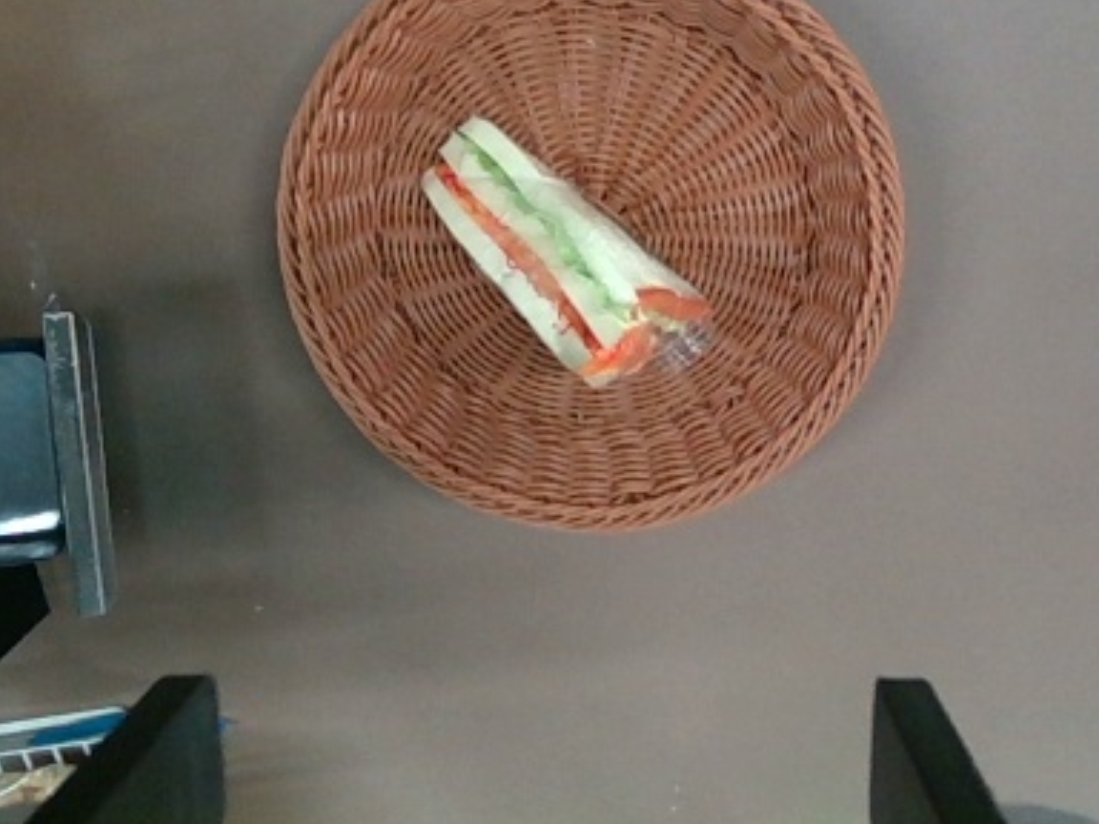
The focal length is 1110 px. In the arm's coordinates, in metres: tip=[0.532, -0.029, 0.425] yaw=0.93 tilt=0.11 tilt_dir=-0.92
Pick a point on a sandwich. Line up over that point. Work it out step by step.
Sandwich: at (562, 256)
Going straight down, the gripper lands at: (628, 253)
Error right in the image ≈ -0.028 m
Error up in the image ≈ 0.000 m
Image right, in the arm's axes = (cos(yaw), sin(yaw)) = (cos(0.93), sin(0.93)) = (0.598, 0.802)
Image up, in the arm's axes = (-sin(yaw), cos(yaw)) = (-0.802, 0.598)
Move = error right · image right + error up · image up = -0.028 · (0.598, 0.802) + 0.000 · (-0.802, 0.598) = (-0.017, -0.022) m
Goal = tip + move = (0.532, -0.029) + (-0.017, -0.022) = (0.515, -0.051) m
Distance to move = √((-0.017)² + (-0.022)²) = 0.028 m
Lined up before the move (within 0.02 m)? 0.028 ≥ 0.02, so no
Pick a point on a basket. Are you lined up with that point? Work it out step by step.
Basket: at (774, 127)
Going straight down, the gripper lands at: (628, 253)
Error right in the image ≈ 0.069 m
Error up in the image ≈ 0.046 m
Image right, in the arm's axes = (cos(yaw), sin(yaw)) = (cos(0.93), sin(0.93)) = (0.598, 0.802)
Image up, in the arm's axes = (-sin(yaw), cos(yaw)) = (-0.802, 0.598)
Move = error right · image right + error up · image up = 0.069 · (0.598, 0.802) + 0.046 · (-0.802, 0.598) = (0.004, 0.083) m
Goal = tip + move = (0.532, -0.029) + (0.004, 0.083) = (0.536, 0.054) m
Distance to move = √(0.004² + 0.083²) = 0.083 m
Lined up (within 0.02 m)? 0.083 ≥ 0.02, so no
